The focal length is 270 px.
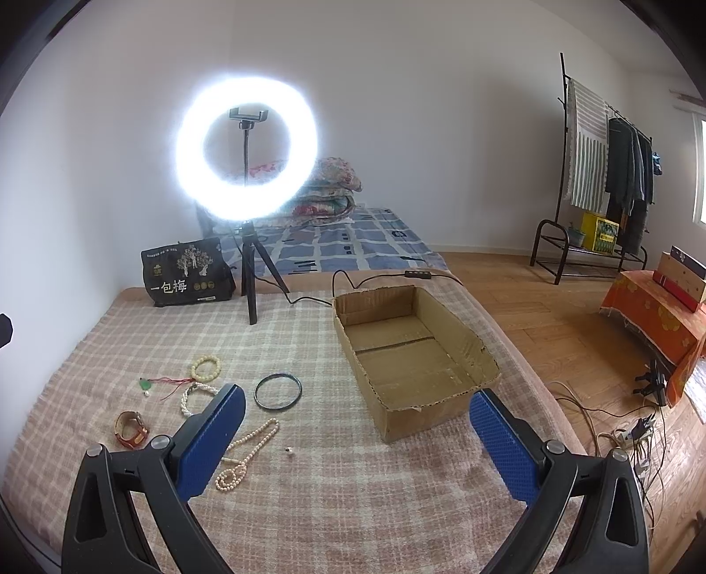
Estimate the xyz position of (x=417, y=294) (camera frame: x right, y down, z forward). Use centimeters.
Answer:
(11.8, -2.3, 50.4)

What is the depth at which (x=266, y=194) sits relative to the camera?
44.7 cm

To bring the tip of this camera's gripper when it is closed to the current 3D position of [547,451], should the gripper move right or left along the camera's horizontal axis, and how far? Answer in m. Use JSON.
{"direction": "right", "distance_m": 0.057}

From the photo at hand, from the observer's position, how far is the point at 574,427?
59.4 cm

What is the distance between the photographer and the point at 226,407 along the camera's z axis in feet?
0.29

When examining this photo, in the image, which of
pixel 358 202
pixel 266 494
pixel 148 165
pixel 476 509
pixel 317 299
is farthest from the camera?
pixel 358 202

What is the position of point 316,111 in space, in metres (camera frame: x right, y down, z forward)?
(-0.238, -1.189, 1.332)

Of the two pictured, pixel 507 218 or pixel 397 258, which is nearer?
pixel 397 258

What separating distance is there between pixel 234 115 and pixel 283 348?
428mm

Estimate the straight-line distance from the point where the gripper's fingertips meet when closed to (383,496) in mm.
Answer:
193

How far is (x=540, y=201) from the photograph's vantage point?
1671 millimetres

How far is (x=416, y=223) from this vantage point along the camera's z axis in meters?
1.76

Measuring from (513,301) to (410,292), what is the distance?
1.05m

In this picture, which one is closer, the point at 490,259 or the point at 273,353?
the point at 273,353

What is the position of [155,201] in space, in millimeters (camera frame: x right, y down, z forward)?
(-737, -391, 749)

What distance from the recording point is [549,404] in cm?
31.4

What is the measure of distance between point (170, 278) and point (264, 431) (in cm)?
46.6

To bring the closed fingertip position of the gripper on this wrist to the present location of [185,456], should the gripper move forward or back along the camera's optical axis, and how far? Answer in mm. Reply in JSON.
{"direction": "back", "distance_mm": 71}

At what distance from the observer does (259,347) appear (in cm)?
44.5

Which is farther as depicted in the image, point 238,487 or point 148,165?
point 148,165

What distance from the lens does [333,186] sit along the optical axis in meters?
1.13

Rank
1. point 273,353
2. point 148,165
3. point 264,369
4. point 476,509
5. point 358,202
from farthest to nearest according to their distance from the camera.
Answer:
1. point 358,202
2. point 148,165
3. point 273,353
4. point 264,369
5. point 476,509

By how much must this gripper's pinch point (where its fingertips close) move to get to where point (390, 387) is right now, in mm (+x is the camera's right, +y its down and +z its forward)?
(47, 74, 233)

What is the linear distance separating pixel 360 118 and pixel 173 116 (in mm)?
1087

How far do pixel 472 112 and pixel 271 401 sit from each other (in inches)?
77.31

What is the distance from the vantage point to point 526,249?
6.203ft

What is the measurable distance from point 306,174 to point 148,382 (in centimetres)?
45.7
